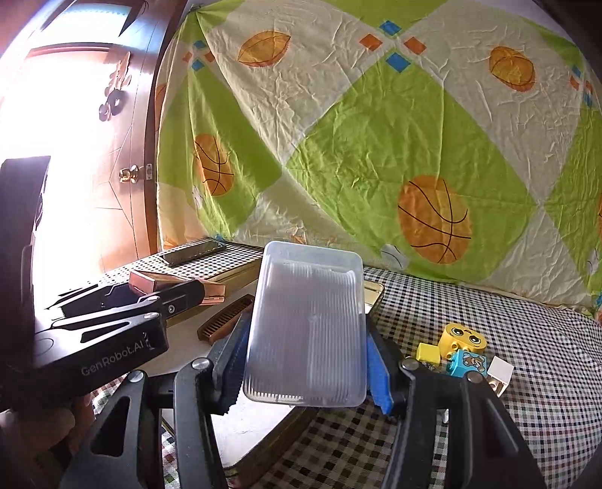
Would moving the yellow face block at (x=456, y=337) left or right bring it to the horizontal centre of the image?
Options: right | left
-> left
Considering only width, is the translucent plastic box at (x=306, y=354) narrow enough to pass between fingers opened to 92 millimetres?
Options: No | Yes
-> Yes
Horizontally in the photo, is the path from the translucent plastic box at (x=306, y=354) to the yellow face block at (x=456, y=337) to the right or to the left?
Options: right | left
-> right
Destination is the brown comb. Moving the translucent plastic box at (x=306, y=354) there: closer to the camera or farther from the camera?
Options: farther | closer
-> farther
